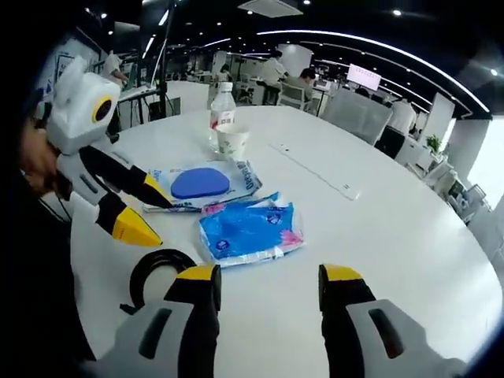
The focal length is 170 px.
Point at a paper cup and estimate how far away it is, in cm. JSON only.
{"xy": [231, 134], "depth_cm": 32.2}
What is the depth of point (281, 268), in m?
0.214
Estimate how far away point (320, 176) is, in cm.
41.1
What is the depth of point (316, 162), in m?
0.461
